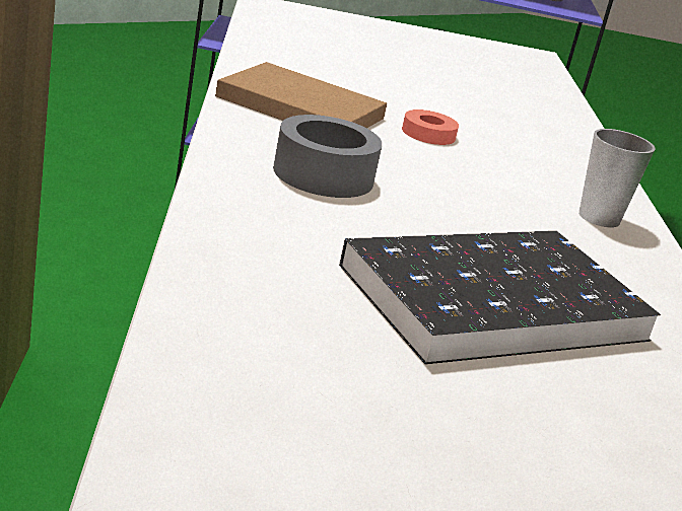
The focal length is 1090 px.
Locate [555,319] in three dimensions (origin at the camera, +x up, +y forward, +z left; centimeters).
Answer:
(-5.4, 91.9, -18.1)

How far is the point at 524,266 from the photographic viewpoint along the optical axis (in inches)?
39.45

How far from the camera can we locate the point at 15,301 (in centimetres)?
192.2

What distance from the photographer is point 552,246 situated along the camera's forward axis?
1.05m

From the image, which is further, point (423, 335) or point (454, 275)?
point (454, 275)

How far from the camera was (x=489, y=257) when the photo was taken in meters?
1.00

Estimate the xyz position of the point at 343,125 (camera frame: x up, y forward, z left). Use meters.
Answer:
(0.142, 1.190, -0.003)

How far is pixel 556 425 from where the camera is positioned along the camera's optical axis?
82.7cm

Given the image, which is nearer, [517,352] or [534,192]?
[517,352]

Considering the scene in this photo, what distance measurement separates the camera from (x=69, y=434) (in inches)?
75.43

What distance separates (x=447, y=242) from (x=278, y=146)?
235 millimetres

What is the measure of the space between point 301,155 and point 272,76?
29.0cm

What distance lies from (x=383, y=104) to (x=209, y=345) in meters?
0.60

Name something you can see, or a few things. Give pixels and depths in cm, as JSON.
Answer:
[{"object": "cup", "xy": [613, 175], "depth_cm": 116.7}, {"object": "box", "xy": [296, 95], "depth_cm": 132.7}, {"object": "book", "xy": [494, 294], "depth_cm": 93.9}]

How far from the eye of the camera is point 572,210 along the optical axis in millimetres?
1226

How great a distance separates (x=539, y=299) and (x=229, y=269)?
27.0 centimetres

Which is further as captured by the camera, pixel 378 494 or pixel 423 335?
pixel 423 335

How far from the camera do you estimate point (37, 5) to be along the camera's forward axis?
5.577 feet
